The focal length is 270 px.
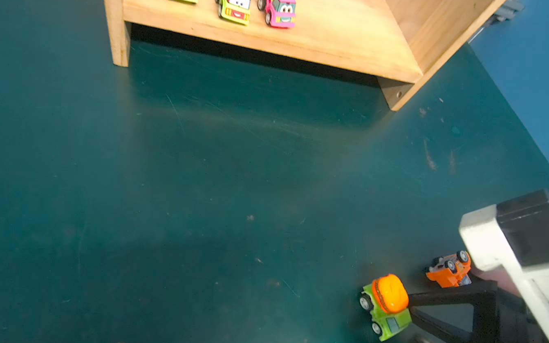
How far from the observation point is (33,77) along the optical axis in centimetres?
25.0

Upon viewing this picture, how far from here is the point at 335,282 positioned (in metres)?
0.263

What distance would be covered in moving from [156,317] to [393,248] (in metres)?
0.252

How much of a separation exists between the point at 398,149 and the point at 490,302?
23.2cm

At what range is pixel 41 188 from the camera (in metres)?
0.207

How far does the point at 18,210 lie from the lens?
19.5 centimetres

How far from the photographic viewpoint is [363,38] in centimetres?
38.1

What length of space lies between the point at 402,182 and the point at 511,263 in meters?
0.220

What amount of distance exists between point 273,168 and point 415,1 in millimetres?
320

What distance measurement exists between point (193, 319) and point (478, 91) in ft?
2.245

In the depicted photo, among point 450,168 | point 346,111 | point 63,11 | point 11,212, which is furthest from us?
point 450,168

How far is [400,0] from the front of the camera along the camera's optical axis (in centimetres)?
43.8

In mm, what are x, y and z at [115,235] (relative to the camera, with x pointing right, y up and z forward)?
(-127, -48, 211)

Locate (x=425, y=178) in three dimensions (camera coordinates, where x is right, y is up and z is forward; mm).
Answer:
(211, -11, 394)

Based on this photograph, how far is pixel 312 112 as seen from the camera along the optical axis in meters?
0.371

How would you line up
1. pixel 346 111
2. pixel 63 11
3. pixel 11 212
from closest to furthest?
pixel 11 212 → pixel 63 11 → pixel 346 111

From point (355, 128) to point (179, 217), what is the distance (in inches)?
10.46

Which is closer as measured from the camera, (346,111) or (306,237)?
(306,237)

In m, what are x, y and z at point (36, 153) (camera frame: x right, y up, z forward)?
(-0.195, 0.014, 0.219)

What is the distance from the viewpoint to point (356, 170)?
35.0cm

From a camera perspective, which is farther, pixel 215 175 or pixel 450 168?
pixel 450 168

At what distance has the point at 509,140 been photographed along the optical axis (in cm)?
55.0

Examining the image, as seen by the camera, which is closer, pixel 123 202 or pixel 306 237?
pixel 123 202
